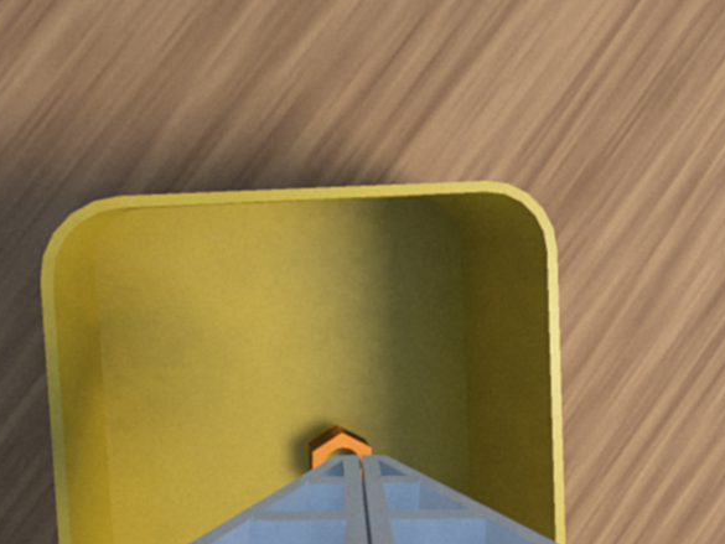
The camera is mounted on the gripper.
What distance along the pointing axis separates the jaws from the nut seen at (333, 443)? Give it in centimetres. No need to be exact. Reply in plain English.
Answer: Ignoring sideways offset, the nut seen at (333, 443) is ahead of the fingertips along the approach axis by 5 centimetres.
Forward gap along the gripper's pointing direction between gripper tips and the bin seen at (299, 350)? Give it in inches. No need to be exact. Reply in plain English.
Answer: The approach depth from the fingertips to the bin seen at (299, 350) is about 2 inches.
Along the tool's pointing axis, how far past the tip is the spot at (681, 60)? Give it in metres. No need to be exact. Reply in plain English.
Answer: In the gripper's forward direction, the gap from the tips to the spot at (681, 60) measures 0.09 metres.
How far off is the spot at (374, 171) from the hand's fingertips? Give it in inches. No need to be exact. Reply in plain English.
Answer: The gap between the jaw tips and the spot at (374, 171) is about 4 inches.
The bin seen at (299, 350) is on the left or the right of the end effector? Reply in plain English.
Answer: Measured against the claw, the bin seen at (299, 350) lies left.
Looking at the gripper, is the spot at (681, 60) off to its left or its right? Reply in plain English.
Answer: In the photo, the spot at (681, 60) is found to the right of the gripper.
